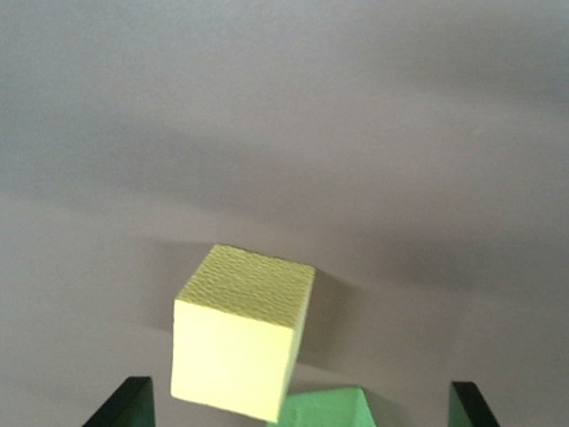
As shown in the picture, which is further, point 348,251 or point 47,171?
point 47,171

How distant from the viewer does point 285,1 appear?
0.784 feet

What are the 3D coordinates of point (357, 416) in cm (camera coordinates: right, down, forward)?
(4.4, 12.2, 29.9)

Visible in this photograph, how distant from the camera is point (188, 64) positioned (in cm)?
26.2

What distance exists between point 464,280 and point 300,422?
133 millimetres

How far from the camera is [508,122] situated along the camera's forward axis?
0.777 feet

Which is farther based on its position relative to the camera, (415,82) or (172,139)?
(172,139)

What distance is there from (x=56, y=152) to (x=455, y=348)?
26.1 cm

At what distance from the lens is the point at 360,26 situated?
236 mm

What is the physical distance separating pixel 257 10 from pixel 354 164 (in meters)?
0.089

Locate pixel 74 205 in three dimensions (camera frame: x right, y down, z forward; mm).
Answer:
(-124, -5, 311)

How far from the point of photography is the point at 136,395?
0.141m

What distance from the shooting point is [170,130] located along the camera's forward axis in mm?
278

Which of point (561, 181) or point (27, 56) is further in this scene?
point (27, 56)

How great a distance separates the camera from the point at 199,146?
0.278 m

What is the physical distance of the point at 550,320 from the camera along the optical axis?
273 millimetres

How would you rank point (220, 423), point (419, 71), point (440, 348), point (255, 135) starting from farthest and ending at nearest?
point (220, 423)
point (440, 348)
point (255, 135)
point (419, 71)

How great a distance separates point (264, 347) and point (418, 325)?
0.327 ft

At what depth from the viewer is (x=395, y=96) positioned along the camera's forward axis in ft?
0.802

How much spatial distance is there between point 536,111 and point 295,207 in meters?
0.133

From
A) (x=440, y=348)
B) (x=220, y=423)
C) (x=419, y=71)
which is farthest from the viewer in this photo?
(x=220, y=423)

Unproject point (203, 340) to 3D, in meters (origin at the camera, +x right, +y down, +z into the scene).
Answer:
(-0.040, 0.064, 0.255)

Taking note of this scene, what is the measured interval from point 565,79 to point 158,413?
1.102 feet
